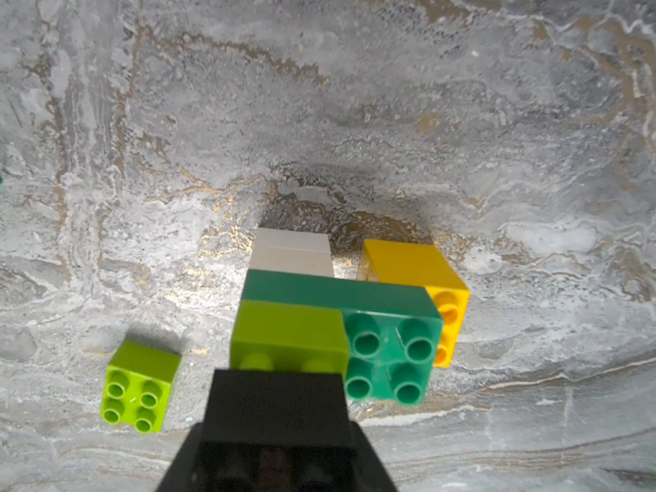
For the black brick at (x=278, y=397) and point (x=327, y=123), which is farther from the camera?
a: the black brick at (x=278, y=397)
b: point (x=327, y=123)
b
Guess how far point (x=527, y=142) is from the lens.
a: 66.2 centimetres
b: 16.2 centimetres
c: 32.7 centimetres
b
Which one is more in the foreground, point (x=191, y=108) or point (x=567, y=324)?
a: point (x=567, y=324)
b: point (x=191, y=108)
b
